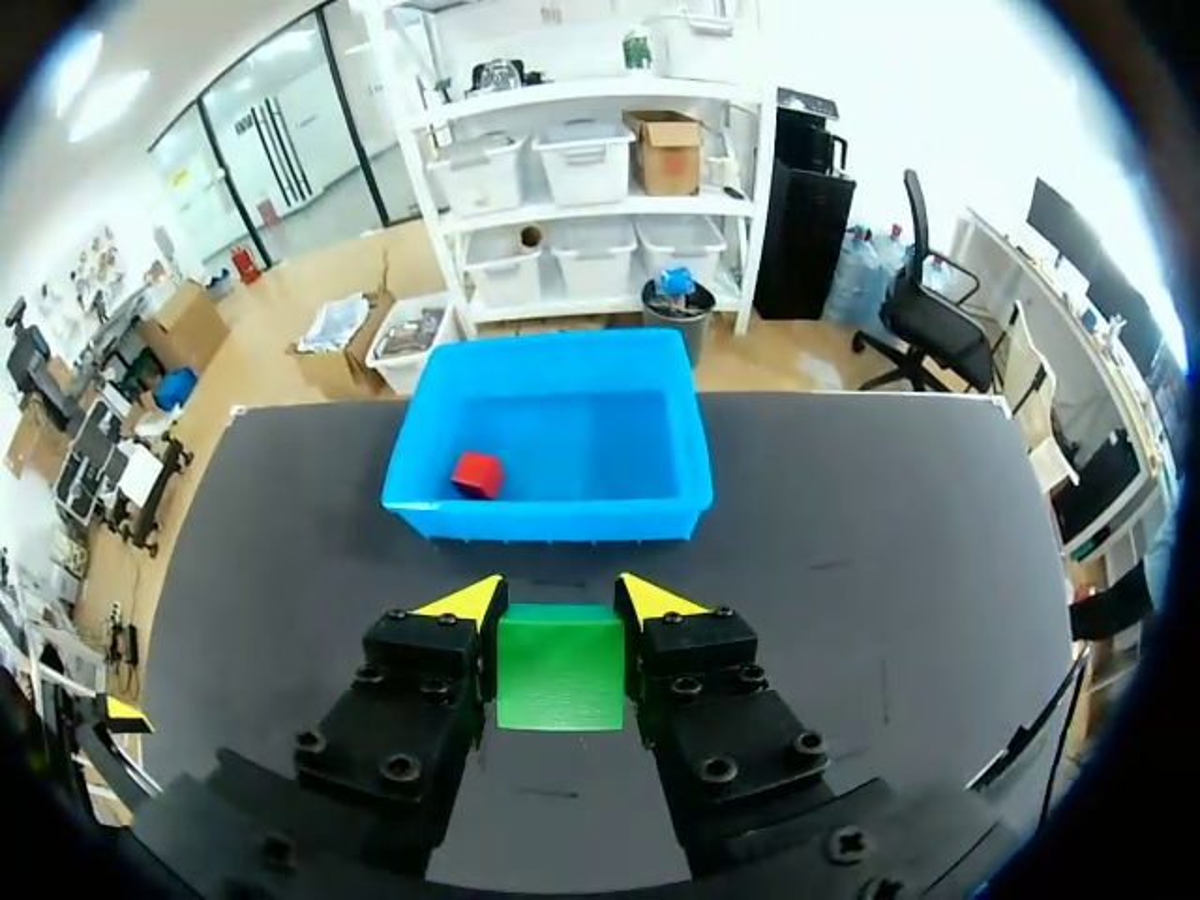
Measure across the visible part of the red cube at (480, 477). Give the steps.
Actual span ≈ 3.6 cm
Opposite edges: (456, 469), (499, 483)
Span in the image = sqrt((499 - 456)^2 + (483 - 469)^2) = 45 px
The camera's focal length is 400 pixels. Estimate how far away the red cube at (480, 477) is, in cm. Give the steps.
Depth = focal length * actual span / span in the image = 400 * 3.6 / 45 = 32.0 cm
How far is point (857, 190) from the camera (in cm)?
119.0
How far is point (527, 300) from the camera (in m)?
1.472
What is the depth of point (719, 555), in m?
0.275
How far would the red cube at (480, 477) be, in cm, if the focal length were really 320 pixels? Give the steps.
Depth = focal length * actual span / span in the image = 320 * 3.6 / 45 = 25.6 cm
